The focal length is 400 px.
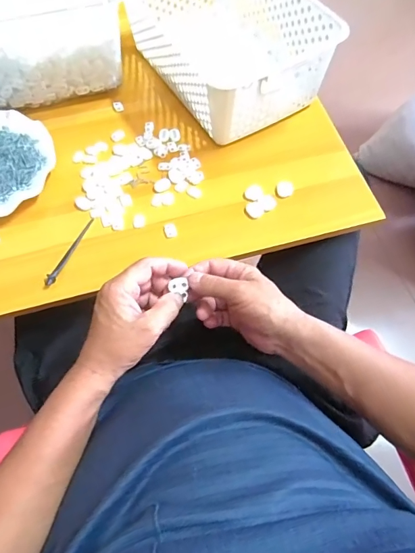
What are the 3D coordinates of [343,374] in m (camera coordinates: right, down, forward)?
(0.129, 0.094, 0.379)

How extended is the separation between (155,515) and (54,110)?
0.570 metres

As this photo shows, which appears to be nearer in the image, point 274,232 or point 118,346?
point 118,346

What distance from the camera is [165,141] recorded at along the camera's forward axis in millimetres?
569

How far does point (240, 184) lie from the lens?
0.534 meters

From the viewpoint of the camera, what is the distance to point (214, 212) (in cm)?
52.0

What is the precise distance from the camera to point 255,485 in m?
0.266

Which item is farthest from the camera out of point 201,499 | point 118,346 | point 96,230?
point 96,230

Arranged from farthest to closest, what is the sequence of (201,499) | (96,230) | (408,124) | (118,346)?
(408,124) → (96,230) → (118,346) → (201,499)

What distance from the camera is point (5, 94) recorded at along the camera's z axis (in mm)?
561

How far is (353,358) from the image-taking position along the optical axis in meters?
0.374

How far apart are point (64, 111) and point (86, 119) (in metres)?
0.040

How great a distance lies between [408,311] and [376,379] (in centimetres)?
73.8

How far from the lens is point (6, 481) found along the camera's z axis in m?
0.323

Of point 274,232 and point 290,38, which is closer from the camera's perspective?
point 274,232

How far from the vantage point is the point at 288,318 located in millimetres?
387

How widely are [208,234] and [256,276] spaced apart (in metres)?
0.120

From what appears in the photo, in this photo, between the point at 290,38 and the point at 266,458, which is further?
the point at 290,38

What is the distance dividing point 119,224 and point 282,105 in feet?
0.916

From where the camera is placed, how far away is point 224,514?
250 mm

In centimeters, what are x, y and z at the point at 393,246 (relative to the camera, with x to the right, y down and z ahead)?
(50.1, -8.1, 107.3)

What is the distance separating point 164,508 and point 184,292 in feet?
0.693

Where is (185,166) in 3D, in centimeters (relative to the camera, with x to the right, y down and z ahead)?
(-3.0, -15.1, 54.8)
